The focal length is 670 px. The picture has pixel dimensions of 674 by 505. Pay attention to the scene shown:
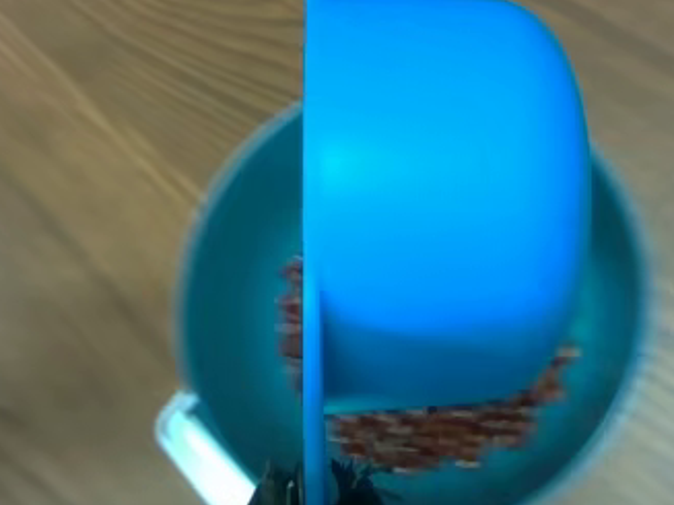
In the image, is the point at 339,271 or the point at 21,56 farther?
the point at 21,56

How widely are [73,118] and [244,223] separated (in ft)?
0.70

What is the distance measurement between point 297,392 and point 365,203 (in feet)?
0.72

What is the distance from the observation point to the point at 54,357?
1.263ft

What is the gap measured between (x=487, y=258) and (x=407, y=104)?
0.077 feet

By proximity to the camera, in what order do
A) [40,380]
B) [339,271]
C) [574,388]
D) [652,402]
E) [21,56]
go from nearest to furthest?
1. [339,271]
2. [574,388]
3. [652,402]
4. [40,380]
5. [21,56]

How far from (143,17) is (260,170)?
0.23 metres

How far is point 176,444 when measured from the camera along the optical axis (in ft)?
1.10

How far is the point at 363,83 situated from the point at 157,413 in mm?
304

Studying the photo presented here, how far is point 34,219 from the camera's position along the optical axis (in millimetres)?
418

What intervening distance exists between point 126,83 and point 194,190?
0.317ft

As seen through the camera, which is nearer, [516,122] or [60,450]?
[516,122]

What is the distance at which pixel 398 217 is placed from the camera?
0.287 feet

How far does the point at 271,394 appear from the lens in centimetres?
28.5

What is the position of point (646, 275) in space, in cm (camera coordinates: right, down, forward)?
(9.8, 0.7, 21.1)

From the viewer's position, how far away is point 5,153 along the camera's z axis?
0.44 metres

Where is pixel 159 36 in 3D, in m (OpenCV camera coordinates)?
(-0.115, -0.140, 0.434)

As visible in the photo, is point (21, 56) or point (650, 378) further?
point (21, 56)

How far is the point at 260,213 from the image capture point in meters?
0.29

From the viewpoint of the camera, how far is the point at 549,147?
0.302 feet

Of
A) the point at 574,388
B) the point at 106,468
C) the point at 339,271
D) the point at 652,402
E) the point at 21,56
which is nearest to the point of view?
the point at 339,271

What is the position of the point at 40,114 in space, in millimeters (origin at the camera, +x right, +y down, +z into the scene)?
(-197, -92, 442)

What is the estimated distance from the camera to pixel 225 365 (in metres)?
0.27
